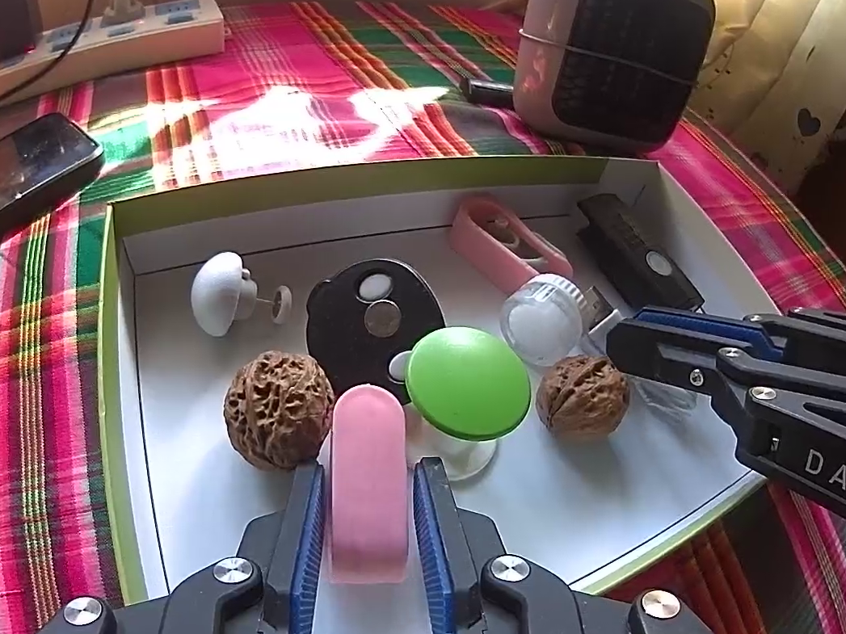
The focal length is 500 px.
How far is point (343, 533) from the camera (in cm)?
10.4
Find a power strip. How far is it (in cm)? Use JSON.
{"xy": [124, 46], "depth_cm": 25.3}
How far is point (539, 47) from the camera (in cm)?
22.1
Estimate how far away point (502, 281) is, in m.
0.178
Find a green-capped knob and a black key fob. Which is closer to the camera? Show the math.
Green-capped knob: pixel (469, 384), depth ~ 12.1 cm
Black key fob: pixel (368, 316), depth ~ 14.3 cm
Comparison: 12.1 < 14.3
Closer: green-capped knob
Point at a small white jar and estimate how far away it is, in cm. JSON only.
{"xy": [541, 320], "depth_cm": 15.1}
